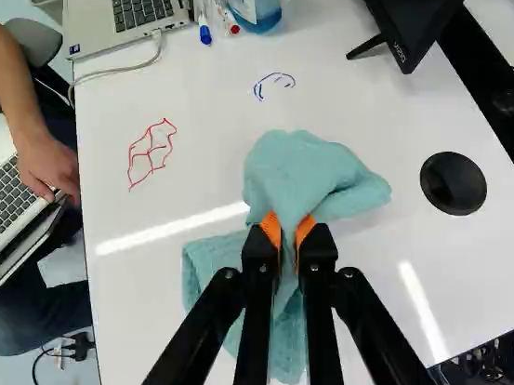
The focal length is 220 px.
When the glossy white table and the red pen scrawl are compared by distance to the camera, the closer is the glossy white table.
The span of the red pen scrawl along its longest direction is 3.9 inches.
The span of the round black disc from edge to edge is 3.6 inches.
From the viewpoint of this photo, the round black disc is 11.9 inches away.
